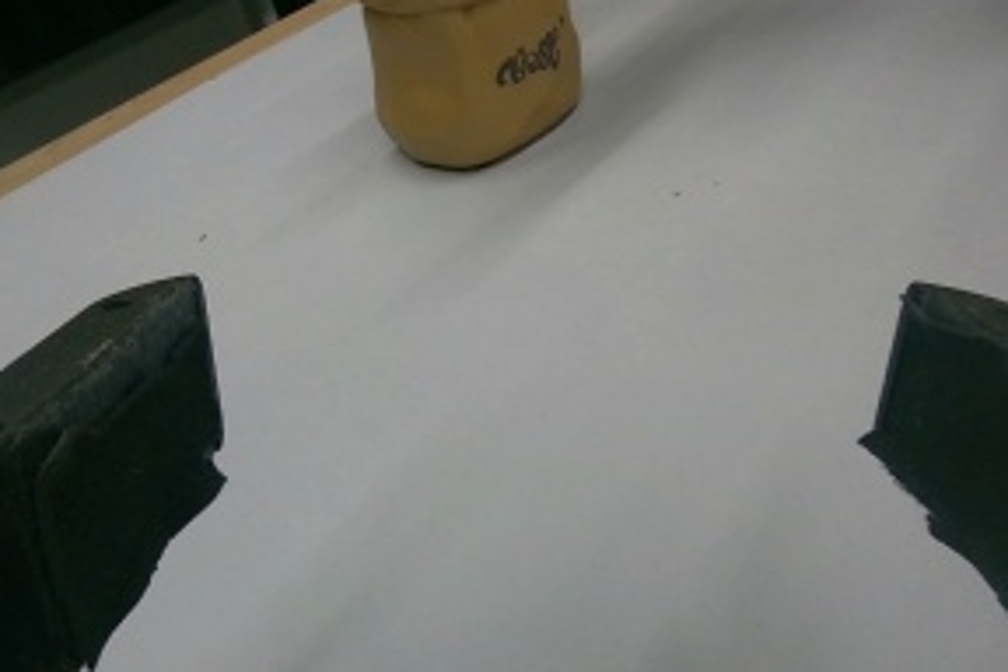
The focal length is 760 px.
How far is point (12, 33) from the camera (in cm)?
147.1
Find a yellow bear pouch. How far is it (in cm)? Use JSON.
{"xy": [474, 47], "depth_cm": 26.0}
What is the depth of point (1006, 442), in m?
0.073
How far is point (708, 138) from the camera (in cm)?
27.4
